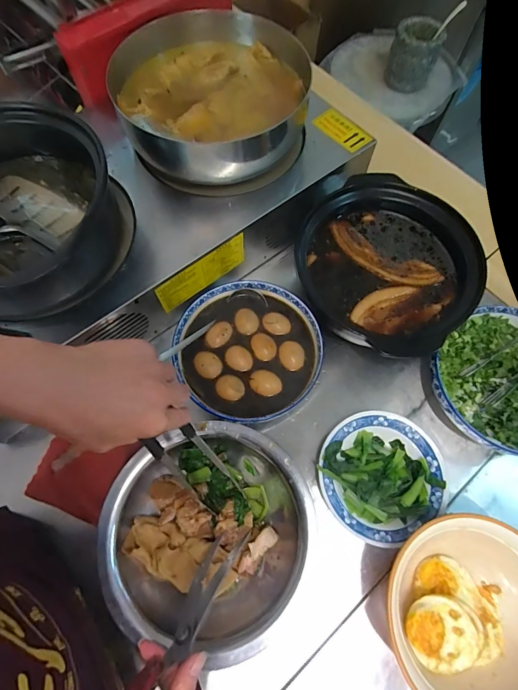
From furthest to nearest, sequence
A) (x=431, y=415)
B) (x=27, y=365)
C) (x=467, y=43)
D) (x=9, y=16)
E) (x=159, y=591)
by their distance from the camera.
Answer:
(x=467, y=43) → (x=9, y=16) → (x=431, y=415) → (x=159, y=591) → (x=27, y=365)

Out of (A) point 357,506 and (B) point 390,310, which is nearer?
(A) point 357,506

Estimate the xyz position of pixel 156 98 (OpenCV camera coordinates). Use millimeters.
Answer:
(-162, -390, 563)

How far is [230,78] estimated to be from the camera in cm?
56.5

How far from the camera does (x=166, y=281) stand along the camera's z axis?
1.647 feet

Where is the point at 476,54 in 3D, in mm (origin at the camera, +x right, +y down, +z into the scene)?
(693, -925, 1132)

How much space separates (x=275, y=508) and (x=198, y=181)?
0.497 metres

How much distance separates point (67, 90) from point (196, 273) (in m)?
0.494

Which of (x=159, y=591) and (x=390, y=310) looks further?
(x=390, y=310)

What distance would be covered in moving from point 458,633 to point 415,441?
0.707ft

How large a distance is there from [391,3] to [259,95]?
983 millimetres

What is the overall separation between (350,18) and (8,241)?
1340 mm

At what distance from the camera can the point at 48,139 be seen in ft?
1.633

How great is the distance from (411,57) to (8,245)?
111.0 cm

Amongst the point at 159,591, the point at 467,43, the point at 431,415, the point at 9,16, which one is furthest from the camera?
the point at 467,43

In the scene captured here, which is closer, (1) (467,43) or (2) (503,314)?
(2) (503,314)

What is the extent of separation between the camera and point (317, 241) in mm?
604

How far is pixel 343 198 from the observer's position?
592 mm

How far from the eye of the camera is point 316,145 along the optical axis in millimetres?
580

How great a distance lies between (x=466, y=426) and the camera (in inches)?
19.35

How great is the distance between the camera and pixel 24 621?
0.305 meters

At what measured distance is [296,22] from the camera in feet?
3.669

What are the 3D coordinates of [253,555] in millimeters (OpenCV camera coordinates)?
(-7, 269, 455)
